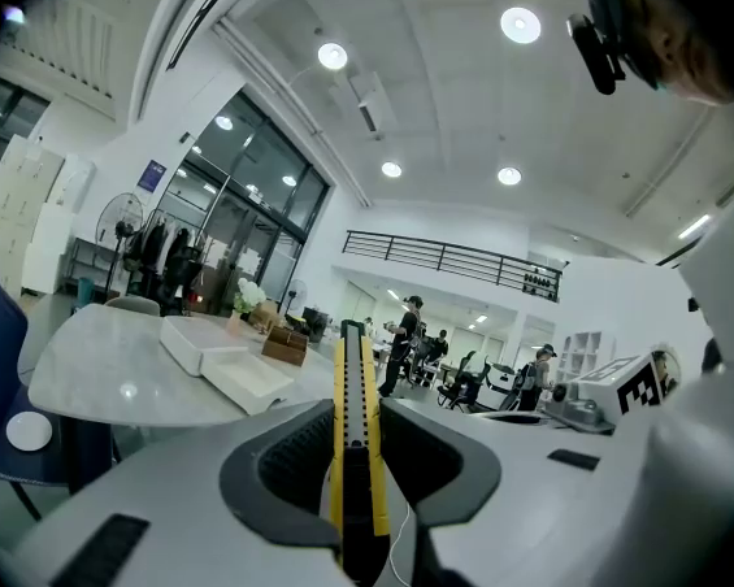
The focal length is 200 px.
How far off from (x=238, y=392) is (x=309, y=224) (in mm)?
5660

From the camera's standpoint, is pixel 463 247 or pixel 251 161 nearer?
pixel 251 161

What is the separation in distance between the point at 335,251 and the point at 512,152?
5462 millimetres

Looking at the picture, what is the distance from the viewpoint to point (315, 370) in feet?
2.86

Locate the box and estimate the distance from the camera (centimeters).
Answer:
[220,359], 48.5 centimeters

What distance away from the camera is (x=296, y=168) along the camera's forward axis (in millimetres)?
4554

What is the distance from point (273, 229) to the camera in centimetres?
443.0

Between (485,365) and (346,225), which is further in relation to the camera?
(346,225)

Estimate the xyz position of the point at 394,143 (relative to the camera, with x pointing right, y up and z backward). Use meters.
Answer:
(0.751, 3.878, -4.408)

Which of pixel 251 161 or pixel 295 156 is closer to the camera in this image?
pixel 251 161

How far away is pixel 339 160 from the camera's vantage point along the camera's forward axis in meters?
4.70

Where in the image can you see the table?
[95,375]

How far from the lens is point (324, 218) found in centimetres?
537.4

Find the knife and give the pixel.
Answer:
[344, 409]

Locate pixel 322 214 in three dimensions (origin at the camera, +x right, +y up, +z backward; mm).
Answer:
(-1234, 2255, -5313)

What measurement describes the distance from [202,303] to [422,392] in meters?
5.12

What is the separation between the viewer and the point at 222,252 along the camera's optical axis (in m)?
3.42

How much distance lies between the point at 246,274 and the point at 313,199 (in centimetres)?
295.7

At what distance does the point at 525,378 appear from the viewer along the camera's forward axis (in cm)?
218.5

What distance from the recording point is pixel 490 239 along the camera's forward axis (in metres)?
4.84
